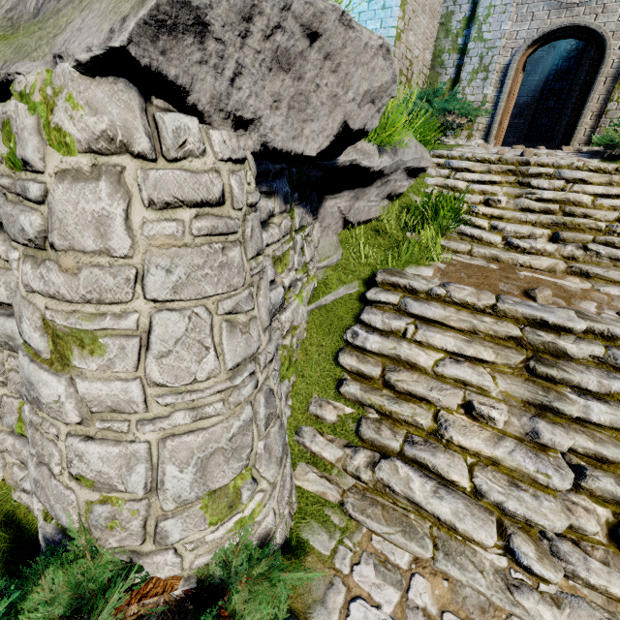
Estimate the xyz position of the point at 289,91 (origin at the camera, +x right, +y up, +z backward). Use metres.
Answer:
(-0.16, 1.63, -2.32)

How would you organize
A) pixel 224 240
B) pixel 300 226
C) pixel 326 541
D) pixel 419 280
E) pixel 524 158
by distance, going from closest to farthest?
pixel 224 240
pixel 326 541
pixel 300 226
pixel 419 280
pixel 524 158

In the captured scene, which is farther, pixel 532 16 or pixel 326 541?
pixel 532 16

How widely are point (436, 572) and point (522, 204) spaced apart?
20.0 ft

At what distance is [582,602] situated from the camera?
8.28 ft

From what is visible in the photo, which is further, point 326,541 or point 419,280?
point 419,280

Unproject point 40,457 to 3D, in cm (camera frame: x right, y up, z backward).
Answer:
(-176, -96, -202)

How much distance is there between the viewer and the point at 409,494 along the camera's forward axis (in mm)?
2986

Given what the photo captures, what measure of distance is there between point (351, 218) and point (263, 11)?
3703 mm

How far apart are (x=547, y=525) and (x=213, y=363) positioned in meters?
3.24

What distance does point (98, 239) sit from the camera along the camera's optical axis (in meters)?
1.67

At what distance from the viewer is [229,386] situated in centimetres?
210

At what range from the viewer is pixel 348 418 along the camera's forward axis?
3.70 metres

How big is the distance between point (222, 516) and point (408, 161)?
5710 millimetres

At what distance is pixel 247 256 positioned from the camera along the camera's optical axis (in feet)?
7.26

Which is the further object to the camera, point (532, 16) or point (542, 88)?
point (542, 88)

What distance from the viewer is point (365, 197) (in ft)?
17.5

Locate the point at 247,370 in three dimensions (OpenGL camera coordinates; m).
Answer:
(-0.45, -0.43, -2.22)

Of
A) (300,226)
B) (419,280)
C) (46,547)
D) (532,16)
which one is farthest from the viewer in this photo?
(532,16)

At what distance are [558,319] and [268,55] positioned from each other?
4.16 metres

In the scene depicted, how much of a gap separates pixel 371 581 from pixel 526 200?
650 centimetres

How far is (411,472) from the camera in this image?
10.3ft

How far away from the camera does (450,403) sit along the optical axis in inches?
138
